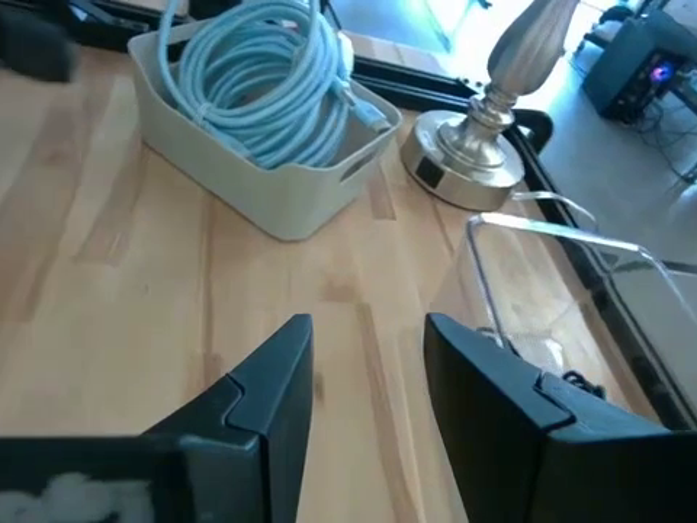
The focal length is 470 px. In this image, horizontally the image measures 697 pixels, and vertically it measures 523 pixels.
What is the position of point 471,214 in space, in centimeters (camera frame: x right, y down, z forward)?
(12.3, -4.8, 48.1)

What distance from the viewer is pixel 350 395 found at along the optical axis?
307 mm

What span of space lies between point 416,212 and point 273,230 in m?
0.149

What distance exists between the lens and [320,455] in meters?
0.275

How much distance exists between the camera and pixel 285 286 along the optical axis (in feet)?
1.141

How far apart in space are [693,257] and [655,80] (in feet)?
4.524

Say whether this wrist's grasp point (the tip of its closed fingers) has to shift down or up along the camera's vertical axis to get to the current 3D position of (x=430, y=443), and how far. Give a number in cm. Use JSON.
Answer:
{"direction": "down", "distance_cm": 9.7}

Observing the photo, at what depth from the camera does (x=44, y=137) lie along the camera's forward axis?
0.371m

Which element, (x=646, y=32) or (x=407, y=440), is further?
(x=646, y=32)

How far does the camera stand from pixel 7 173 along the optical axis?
0.336 metres

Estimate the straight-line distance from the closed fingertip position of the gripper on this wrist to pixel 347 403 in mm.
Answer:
206

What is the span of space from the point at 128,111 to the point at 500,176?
0.358 metres

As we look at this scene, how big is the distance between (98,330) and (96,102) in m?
0.242

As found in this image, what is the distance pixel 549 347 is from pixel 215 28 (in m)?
0.373

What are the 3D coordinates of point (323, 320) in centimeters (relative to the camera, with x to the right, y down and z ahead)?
(-1.8, 4.2, 33.8)

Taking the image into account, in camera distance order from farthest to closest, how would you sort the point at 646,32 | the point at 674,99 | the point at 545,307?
1. the point at 674,99
2. the point at 646,32
3. the point at 545,307

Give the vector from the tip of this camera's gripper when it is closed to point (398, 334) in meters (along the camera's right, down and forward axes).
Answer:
(0.029, 0.036, 0.242)

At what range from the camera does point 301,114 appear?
352 millimetres

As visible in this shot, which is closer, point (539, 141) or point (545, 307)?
point (545, 307)

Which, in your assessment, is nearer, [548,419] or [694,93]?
[548,419]

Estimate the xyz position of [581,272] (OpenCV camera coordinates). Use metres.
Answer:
(0.226, 0.011, 0.465)

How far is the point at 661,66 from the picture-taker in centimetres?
295.0

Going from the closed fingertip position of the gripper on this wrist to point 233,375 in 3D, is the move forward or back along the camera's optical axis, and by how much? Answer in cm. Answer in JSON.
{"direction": "back", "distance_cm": 3.5}

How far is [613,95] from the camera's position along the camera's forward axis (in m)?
3.103

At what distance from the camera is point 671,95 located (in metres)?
3.226

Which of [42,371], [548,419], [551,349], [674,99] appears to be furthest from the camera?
[674,99]

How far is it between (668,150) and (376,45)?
3.226 m
